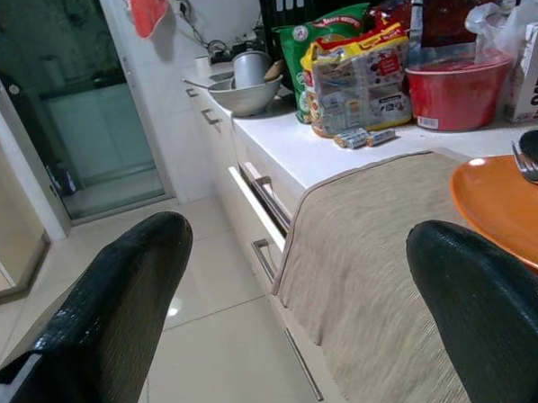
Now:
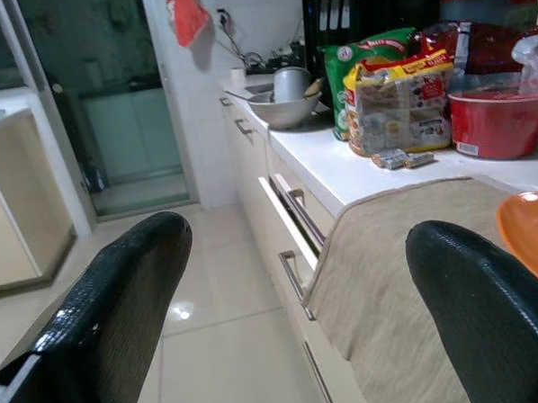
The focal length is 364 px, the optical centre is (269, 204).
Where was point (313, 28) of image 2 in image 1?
[270, 9]
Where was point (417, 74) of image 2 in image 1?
[373, 49]
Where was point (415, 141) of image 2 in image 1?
[376, 119]
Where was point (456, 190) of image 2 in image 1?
[417, 165]
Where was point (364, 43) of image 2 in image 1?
[320, 21]
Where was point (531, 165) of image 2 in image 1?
[489, 134]
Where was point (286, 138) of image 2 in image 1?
[250, 125]
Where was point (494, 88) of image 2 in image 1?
[450, 60]
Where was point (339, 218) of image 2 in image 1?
[302, 202]
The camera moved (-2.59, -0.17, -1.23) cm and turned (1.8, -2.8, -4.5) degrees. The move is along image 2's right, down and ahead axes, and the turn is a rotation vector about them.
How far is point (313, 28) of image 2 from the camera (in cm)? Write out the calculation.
Same point in image 1: (270, 9)
Lens distortion: small
Without the rotation = (270, 9) rotated by (-1.8, 2.8, 4.5) degrees = (302, 24)
Disparity in x = 302 - 313 = -11 px
Pixels from centre = 302 - 269 = 33 px
Depth = (focal length * move right - pixels from centre * move ahead) / disparity = (364 * (-2.59) - 33 * (-1.23)) / (-11) = (-942.76 - (-40.59)) / (-11) = -902.17 / (-11) = 82.0 cm
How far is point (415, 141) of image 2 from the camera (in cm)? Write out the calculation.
Same point in image 1: (376, 119)
Lens distortion: small
Without the rotation = (376, 119) rotated by (-1.8, 2.8, 4.5) degrees = (401, 139)
Disparity in x = 401 - 415 = -14 px
Pixels from centre = 401 - 269 = 132 px
Depth = (focal length * move right - pixels from centre * move ahead) / disparity = (364 * (-2.59) - 132 * (-1.23)) / (-14) = (-942.76 - (-162.36)) / (-14) = -780.4 / (-14) = 55.7 cm
